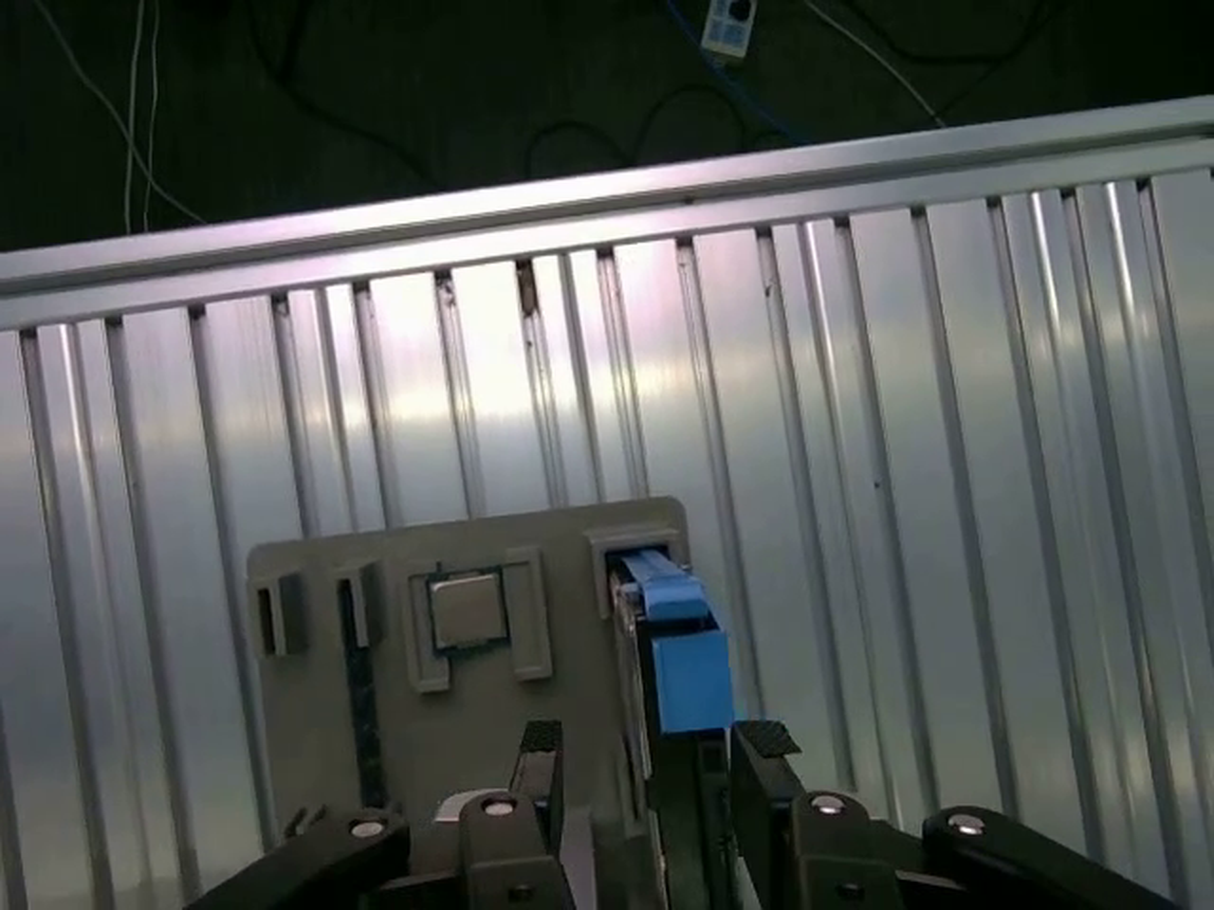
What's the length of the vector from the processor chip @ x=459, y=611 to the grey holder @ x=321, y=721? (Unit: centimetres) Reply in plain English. Around 8.5 centimeters, point to point.
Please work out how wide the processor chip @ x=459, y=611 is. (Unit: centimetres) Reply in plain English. Around 3.1 centimeters, I'd say.
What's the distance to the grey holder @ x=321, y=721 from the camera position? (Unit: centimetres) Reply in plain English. Close to 35.1 centimeters.
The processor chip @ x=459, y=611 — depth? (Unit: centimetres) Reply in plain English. 34.5 centimeters.
